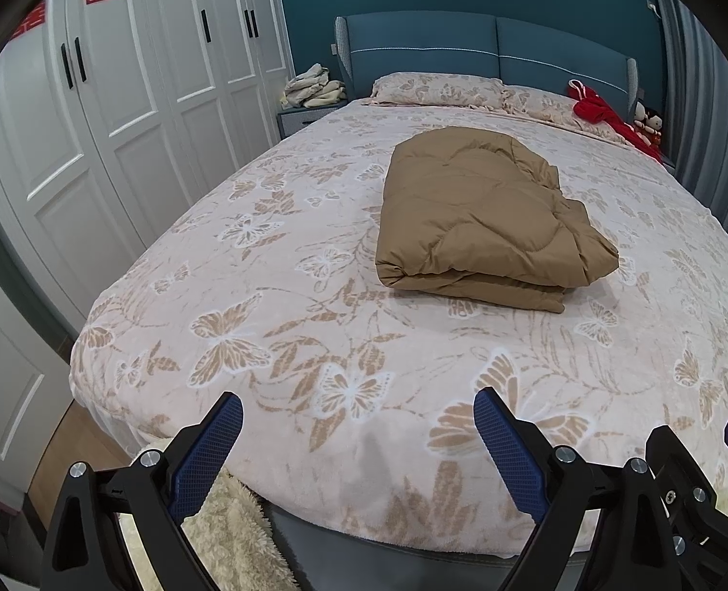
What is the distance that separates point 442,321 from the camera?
309 millimetres

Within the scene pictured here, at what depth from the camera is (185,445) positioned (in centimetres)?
7.0

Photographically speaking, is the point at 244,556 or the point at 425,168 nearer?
the point at 244,556

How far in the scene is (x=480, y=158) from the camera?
1.162 feet

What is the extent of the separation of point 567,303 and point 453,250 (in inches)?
6.90

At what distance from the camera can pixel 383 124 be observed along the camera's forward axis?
3.208ft

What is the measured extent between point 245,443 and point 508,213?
338 millimetres

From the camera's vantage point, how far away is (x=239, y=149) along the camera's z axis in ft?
4.808

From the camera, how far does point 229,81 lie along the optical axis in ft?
3.982

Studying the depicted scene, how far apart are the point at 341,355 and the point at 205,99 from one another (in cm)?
154.4

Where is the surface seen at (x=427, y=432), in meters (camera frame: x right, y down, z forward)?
(0.053, 0.112, 0.225)

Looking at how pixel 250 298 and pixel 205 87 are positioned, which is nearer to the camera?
pixel 250 298

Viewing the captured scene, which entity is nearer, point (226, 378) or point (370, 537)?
point (370, 537)

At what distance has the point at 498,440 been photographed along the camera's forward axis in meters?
0.087

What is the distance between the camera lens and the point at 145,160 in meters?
0.899

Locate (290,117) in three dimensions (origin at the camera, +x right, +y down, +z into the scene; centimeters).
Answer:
(-47.9, -119.2, 169.8)

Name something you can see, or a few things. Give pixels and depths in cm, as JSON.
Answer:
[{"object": "jacket", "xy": [480, 215], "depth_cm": 27.8}, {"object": "bed", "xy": [263, 297], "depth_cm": 35.8}]

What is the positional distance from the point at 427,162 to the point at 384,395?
0.304 m
